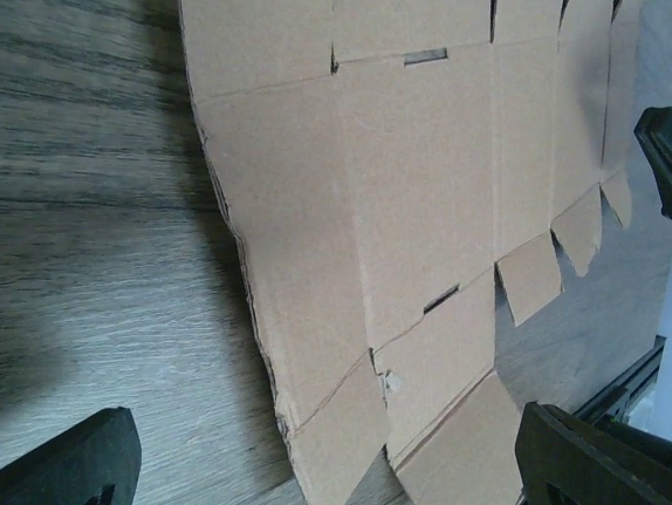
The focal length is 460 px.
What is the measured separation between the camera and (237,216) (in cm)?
12.3

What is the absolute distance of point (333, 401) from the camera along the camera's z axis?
0.548 ft

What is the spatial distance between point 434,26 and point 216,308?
0.138 meters

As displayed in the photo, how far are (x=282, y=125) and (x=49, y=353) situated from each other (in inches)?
3.42

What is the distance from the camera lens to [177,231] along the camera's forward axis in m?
0.121

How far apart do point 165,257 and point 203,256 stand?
0.011 m

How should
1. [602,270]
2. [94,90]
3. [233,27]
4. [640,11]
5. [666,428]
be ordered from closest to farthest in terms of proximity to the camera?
[94,90]
[233,27]
[640,11]
[602,270]
[666,428]

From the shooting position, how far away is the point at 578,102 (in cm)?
29.8

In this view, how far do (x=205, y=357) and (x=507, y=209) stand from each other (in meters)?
0.186

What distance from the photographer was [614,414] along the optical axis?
47.4 cm

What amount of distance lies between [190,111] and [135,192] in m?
0.025

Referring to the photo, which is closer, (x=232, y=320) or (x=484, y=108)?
(x=232, y=320)

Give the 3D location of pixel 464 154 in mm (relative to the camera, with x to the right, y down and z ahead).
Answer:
(59, -45, 212)

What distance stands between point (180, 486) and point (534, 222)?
23.9 cm

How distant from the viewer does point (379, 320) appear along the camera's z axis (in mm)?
187

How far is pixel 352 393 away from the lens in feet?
0.582

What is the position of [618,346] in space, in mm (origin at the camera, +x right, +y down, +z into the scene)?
(301, 100, 488)

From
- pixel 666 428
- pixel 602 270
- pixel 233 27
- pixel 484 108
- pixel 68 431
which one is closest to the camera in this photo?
pixel 68 431

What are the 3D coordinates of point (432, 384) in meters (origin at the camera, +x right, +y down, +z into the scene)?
(0.048, 0.066, 0.227)

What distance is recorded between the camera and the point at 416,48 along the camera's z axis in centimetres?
17.7

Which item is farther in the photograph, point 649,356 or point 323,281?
point 649,356

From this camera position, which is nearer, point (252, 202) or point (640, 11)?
point (252, 202)

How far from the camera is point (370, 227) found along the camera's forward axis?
17.4 cm
